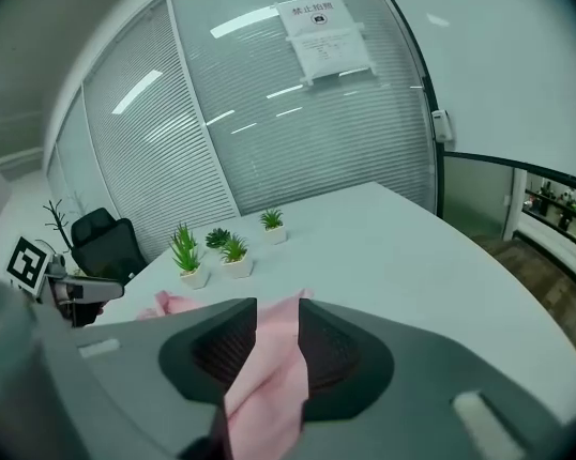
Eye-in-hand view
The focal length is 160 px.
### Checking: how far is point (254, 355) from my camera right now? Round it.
~17 cm.

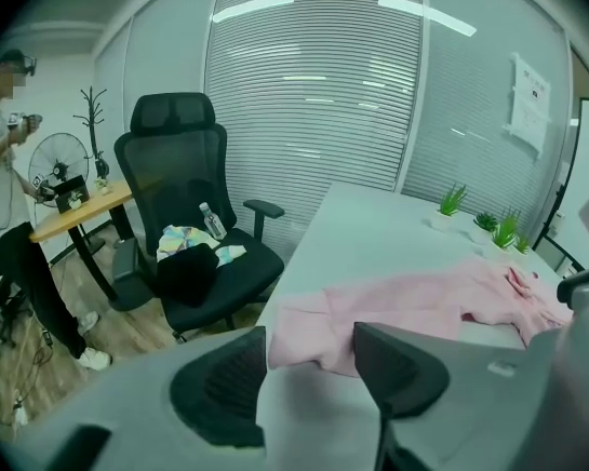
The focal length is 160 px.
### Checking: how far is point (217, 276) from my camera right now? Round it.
~60 cm.

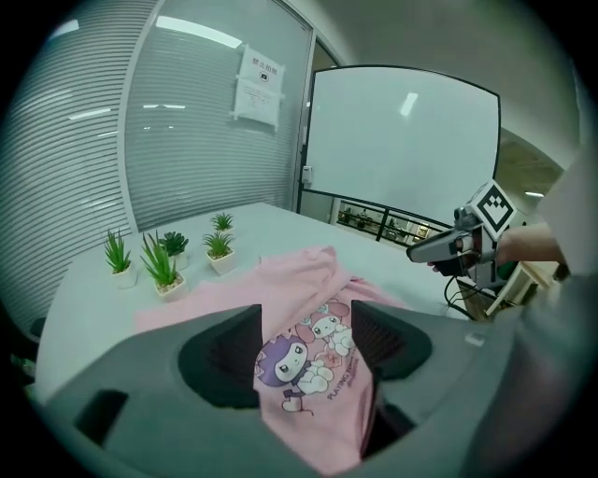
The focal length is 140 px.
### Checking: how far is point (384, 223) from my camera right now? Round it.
~181 cm.

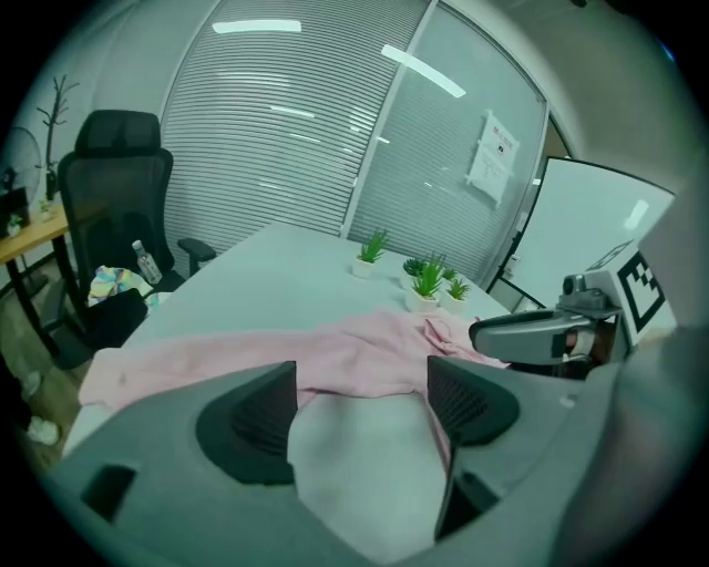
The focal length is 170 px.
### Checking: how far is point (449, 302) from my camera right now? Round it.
~37 cm.

